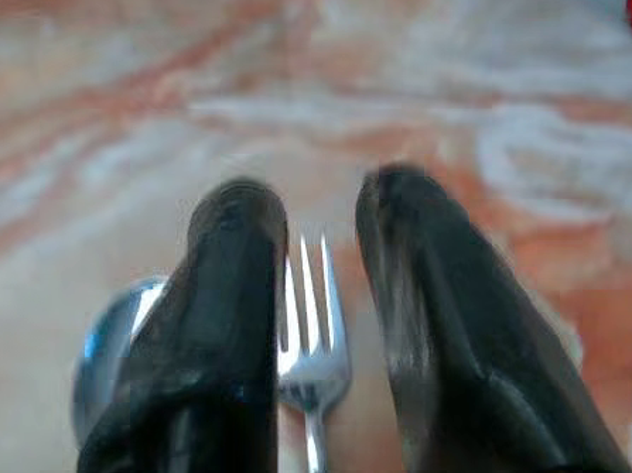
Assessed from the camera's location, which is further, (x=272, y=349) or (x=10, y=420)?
(x=10, y=420)

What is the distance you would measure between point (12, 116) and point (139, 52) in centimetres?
9.2

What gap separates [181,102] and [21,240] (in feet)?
0.379

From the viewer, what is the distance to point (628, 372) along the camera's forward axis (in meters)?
0.152

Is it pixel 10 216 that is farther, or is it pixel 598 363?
pixel 10 216

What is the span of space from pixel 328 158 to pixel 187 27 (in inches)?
8.07

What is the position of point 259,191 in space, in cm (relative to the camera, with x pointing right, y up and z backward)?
(-0.9, 0.7, -9.3)

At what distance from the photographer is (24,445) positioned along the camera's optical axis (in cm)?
14.8

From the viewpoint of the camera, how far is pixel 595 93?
277 mm

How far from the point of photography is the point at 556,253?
0.190m

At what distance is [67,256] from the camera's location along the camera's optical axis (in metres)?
0.211

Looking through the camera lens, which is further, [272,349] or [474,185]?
[474,185]

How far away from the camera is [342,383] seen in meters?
0.146

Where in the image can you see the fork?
(311, 357)

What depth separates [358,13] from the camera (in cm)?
38.5

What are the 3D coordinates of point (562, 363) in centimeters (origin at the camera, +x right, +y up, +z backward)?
(2.9, -1.5, -6.8)

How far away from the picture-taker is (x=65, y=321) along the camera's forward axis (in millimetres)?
185

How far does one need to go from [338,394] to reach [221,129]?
16.5 cm
